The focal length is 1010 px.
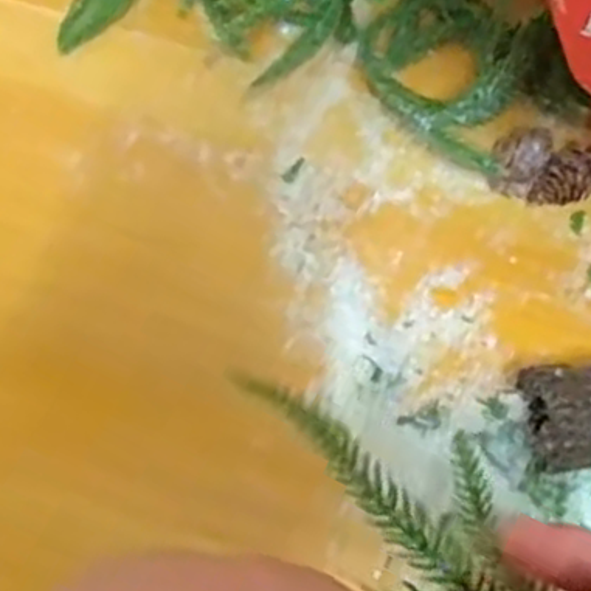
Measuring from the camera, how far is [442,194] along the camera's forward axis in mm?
438

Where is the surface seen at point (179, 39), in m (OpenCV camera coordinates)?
(-0.055, -0.121, 0.475)

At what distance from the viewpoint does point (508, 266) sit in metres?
0.42

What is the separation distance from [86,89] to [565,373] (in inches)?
9.78

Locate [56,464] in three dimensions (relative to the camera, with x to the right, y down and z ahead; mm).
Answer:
(-92, 65, 401)

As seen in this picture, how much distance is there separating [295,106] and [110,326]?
13.0 centimetres

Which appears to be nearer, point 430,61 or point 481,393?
point 481,393

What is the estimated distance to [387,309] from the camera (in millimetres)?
417

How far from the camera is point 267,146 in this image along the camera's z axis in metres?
0.45

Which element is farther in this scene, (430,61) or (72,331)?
(430,61)

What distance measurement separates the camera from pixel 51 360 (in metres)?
0.41

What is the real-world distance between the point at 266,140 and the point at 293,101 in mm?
24

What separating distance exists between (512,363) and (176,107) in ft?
0.62

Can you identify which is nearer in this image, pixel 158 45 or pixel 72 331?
pixel 72 331

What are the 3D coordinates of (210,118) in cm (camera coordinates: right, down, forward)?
(-3.9, -8.0, 45.6)

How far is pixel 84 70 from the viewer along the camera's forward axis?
1.540ft

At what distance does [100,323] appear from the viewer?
41.9 cm

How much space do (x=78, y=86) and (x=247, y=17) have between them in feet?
0.28

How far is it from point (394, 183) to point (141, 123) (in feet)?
0.39

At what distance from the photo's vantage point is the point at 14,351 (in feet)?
1.36

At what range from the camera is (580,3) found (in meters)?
0.29
